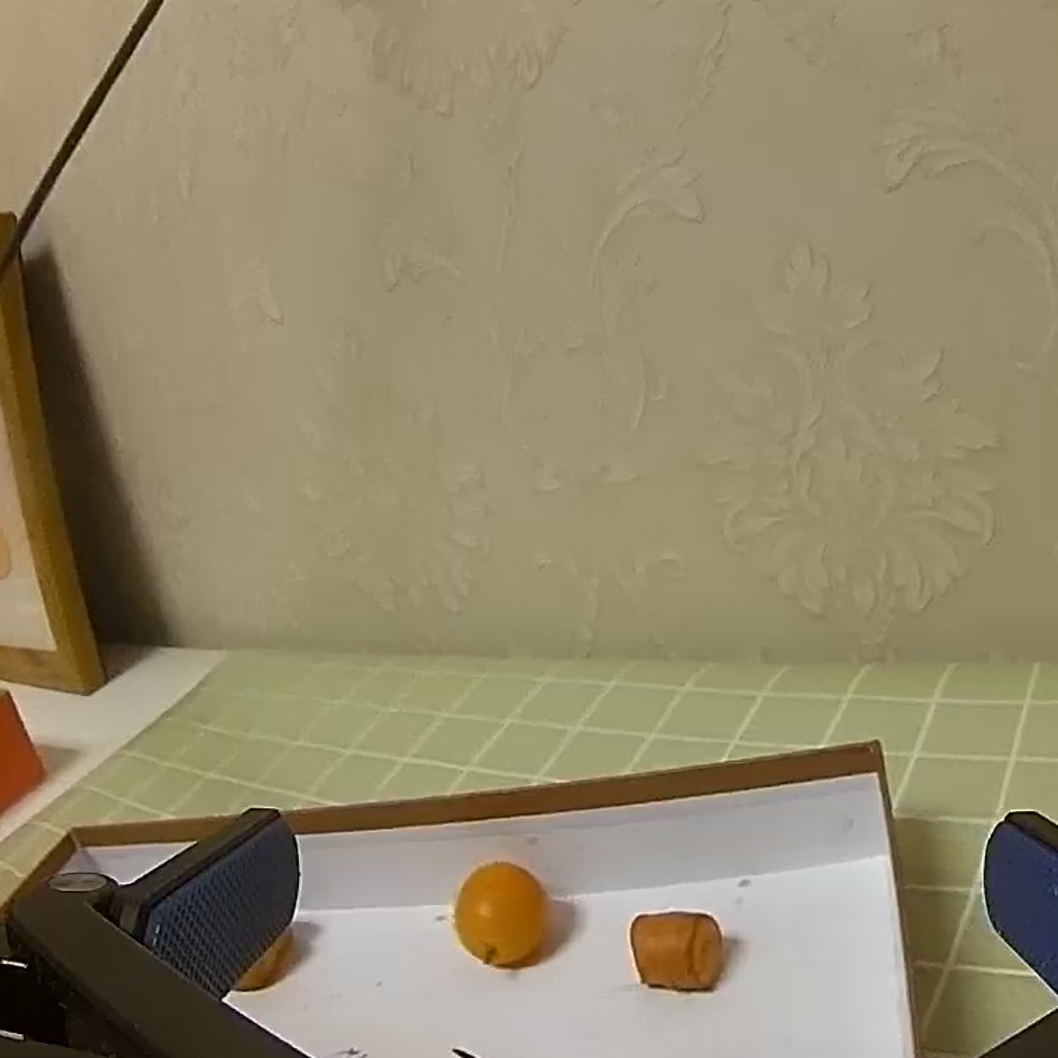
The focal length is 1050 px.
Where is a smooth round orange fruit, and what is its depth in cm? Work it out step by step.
Position in the image: (501, 905)
Opposite edges: (453, 914), (546, 914)
Size in pixels = 546 - 453 = 93 px
True size ≈ 3.0 cm
Distance from the camera = focal length · true size / size in pixels = 1050 · 3.0 / 93 = 33.9 cm
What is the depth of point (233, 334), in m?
0.582
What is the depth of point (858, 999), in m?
0.274
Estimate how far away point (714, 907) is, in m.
0.328
